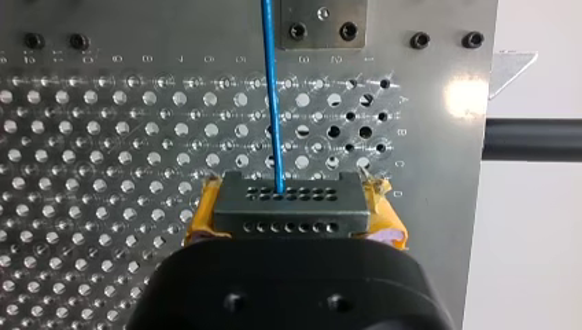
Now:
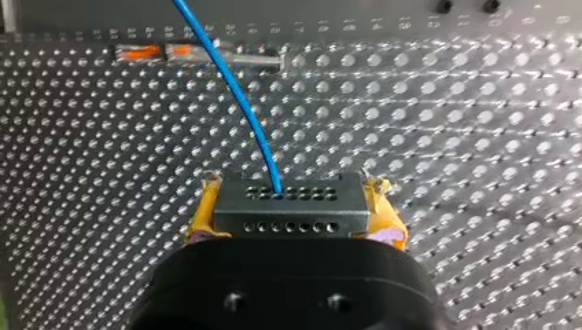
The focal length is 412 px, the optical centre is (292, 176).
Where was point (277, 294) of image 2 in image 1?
on the gripper
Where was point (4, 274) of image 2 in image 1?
out of view
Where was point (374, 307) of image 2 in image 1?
on the gripper
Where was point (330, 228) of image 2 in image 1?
moved
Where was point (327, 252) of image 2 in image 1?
on the gripper
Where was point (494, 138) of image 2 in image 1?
[109, 178]
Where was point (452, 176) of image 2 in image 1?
[79, 219]
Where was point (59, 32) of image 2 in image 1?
out of view
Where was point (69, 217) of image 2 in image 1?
out of view
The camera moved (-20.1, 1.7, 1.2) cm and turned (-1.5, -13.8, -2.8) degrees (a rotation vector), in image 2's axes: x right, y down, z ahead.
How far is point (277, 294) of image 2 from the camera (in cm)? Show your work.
In image 1: it moves with the camera, so can't triangulate
Depth by eye ~ 7.4 cm
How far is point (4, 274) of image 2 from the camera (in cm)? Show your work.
In image 1: out of view, so can't triangulate
Depth by eye ~ 51.2 cm
